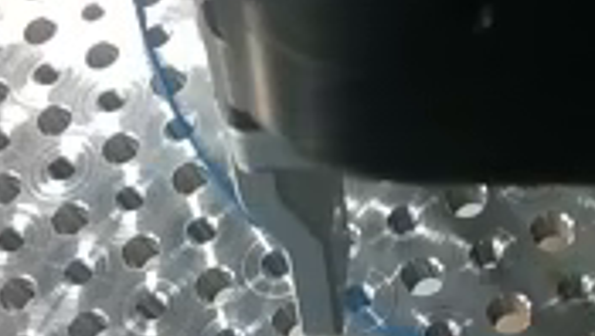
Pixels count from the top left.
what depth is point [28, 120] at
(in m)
0.257
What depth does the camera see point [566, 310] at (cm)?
19.4
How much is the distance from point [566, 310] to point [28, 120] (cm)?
13.5
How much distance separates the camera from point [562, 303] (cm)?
19.5
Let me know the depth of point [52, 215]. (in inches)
9.5
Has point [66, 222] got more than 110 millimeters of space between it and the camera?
Yes.
